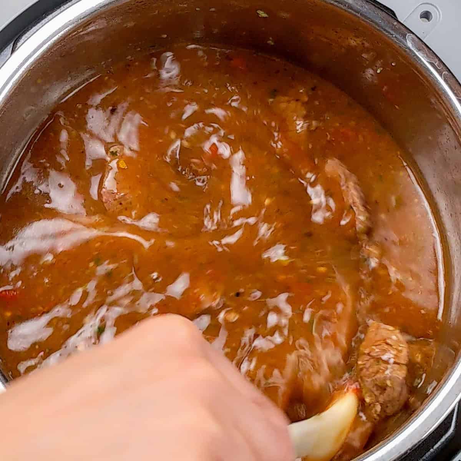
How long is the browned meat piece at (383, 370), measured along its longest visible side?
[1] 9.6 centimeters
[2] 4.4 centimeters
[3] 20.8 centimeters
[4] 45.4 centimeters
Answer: 2
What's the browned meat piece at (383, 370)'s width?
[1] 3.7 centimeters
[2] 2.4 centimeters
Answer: 2
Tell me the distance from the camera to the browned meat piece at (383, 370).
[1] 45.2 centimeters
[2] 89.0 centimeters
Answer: 1
